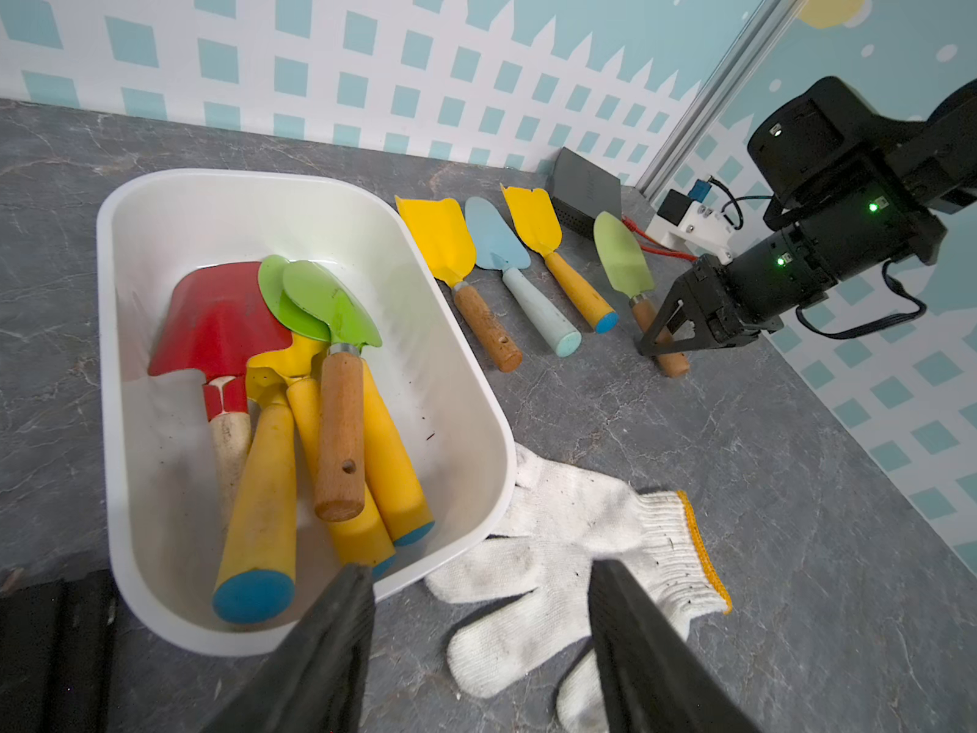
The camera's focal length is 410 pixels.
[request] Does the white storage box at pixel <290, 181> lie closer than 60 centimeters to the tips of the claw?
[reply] Yes
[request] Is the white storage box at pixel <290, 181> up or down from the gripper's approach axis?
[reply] up
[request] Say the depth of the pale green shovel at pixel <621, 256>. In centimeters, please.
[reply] 44
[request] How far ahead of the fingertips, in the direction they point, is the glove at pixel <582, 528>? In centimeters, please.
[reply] 13
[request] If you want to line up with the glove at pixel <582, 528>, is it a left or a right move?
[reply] right
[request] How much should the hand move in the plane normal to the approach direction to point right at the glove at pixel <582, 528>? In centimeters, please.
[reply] 7 to the right, 13 down
